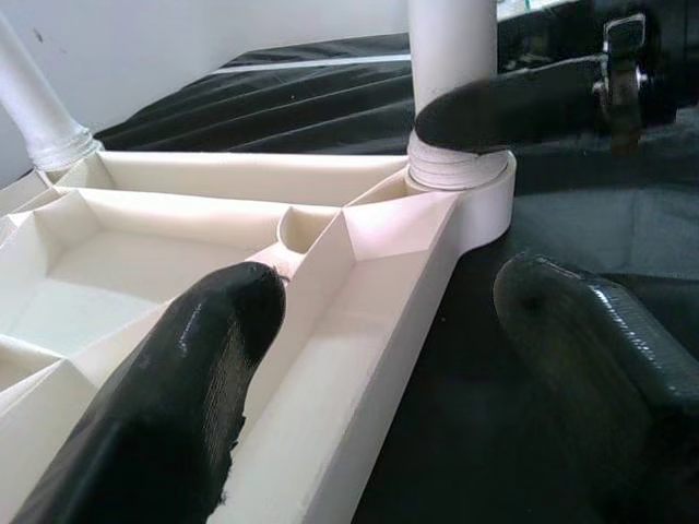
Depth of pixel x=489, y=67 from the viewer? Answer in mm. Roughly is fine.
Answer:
176 millimetres
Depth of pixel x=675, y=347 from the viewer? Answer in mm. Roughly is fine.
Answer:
63 millimetres
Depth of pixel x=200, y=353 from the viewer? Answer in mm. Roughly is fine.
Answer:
65 millimetres
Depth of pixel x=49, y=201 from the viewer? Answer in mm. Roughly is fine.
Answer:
308 millimetres
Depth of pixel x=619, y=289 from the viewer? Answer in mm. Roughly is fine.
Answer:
74 millimetres
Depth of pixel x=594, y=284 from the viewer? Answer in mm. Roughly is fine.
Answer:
75 millimetres
